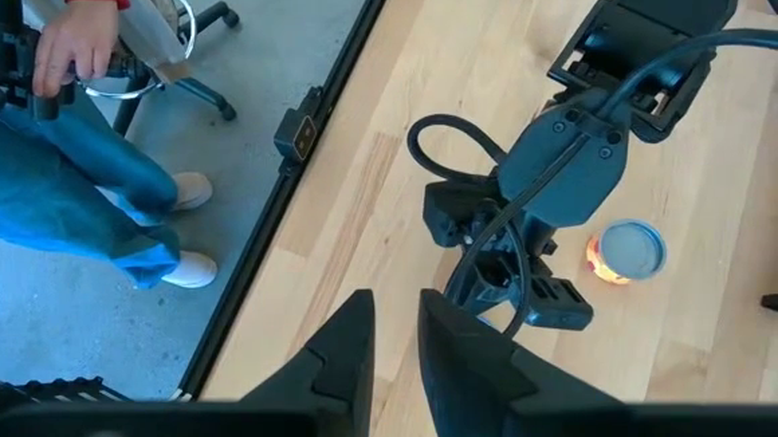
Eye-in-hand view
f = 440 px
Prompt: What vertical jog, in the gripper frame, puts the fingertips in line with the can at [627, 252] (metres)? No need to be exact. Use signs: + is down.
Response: 0.12

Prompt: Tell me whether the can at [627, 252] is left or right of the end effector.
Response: right

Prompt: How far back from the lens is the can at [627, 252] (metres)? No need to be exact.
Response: 0.44

